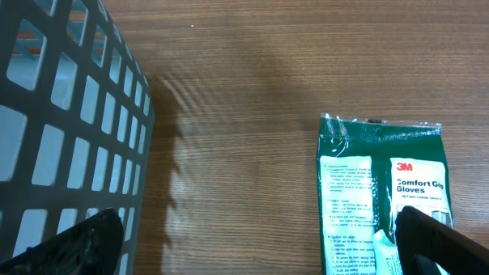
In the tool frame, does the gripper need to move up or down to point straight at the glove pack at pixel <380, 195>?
Down.
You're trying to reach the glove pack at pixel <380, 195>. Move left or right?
Right.
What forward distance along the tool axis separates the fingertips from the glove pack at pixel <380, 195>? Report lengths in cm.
13.4 centimeters.
